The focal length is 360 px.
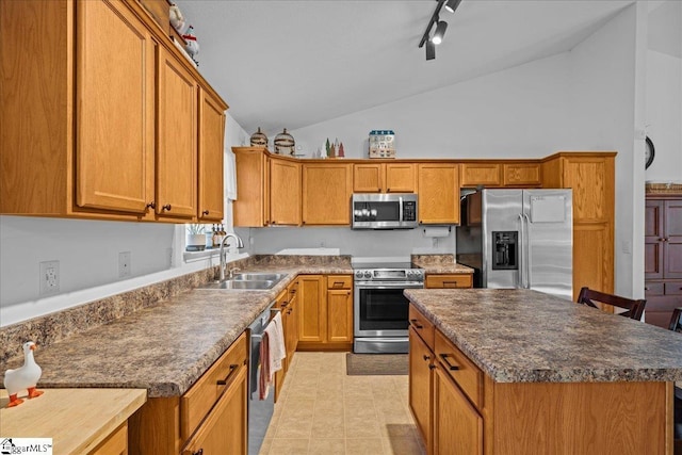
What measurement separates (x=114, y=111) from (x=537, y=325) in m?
1.75

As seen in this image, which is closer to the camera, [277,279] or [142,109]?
[142,109]

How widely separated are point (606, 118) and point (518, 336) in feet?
12.5

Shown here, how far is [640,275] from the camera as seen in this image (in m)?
3.53

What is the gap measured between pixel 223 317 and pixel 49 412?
87cm

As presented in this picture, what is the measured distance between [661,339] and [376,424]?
1.72 m

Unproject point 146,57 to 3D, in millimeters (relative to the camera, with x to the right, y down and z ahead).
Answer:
(-734, -643, 1365)

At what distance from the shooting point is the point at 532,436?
1082 mm

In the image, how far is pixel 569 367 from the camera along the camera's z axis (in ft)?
3.39

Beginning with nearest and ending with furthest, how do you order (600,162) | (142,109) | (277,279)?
(142,109)
(277,279)
(600,162)

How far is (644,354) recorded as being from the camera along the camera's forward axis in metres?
1.13

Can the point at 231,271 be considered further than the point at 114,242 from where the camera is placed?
Yes

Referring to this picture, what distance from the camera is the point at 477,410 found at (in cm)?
118

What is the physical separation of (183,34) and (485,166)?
3.43 m

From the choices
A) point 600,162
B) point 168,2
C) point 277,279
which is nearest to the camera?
point 168,2

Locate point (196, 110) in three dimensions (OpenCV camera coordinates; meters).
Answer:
(-0.74, -0.60, 1.86)

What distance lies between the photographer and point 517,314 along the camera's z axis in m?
1.67

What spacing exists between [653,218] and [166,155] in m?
4.73

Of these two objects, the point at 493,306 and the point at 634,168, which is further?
the point at 634,168

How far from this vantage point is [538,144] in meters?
4.56

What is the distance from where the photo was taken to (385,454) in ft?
6.93

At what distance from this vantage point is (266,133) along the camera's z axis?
4434mm

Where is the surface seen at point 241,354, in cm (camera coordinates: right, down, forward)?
(-45, 57, 162)
